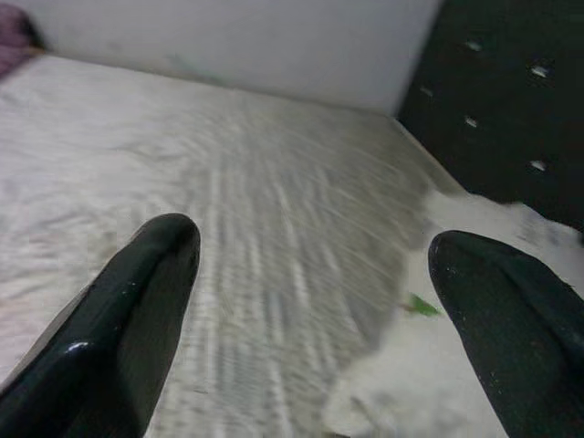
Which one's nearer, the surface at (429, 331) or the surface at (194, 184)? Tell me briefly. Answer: The surface at (429, 331) is closer to the camera.
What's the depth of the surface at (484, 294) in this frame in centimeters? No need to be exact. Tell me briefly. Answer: The depth is 8 cm.
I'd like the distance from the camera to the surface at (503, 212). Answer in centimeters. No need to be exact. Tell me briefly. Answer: Approximately 68 cm.
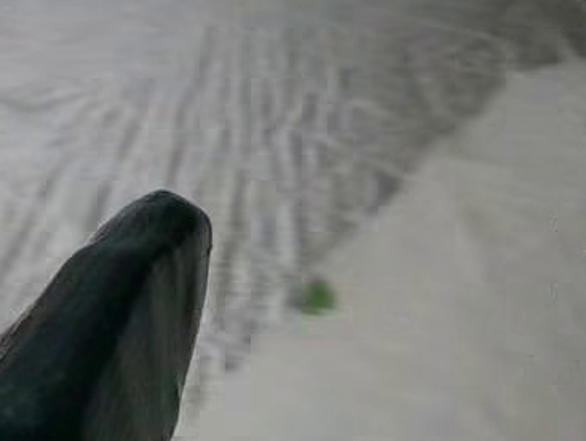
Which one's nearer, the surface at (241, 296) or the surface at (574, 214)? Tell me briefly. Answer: The surface at (574, 214) is closer to the camera.
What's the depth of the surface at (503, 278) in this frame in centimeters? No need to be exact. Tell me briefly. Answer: The depth is 36 cm.
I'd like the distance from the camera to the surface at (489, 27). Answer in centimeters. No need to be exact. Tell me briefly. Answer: Approximately 97 cm.
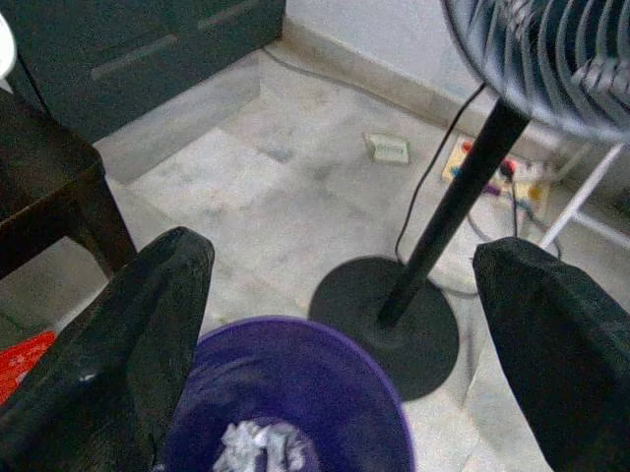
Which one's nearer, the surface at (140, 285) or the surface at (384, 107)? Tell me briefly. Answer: The surface at (140, 285) is closer to the camera.
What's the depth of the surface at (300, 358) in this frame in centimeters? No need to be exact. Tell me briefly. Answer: The depth is 49 cm.
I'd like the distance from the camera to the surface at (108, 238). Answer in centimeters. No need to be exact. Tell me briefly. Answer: Approximately 46 cm.
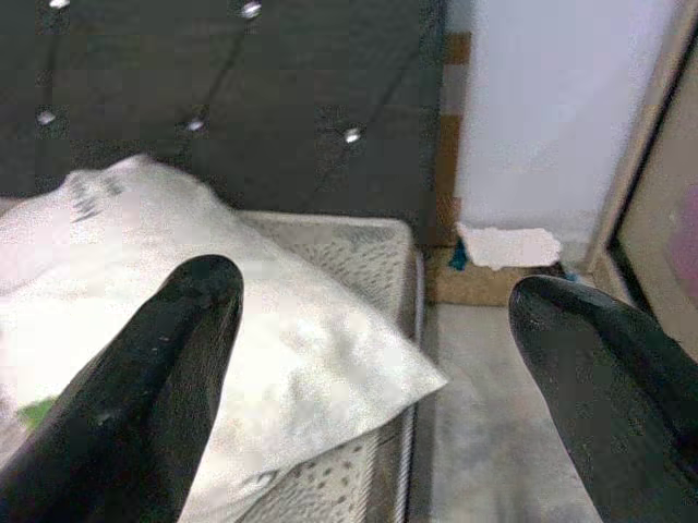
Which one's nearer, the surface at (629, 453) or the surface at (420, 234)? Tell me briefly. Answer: The surface at (629, 453) is closer to the camera.
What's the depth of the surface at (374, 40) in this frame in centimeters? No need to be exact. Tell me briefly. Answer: The depth is 63 cm.
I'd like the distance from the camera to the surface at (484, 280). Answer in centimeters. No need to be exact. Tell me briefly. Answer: Approximately 112 cm.
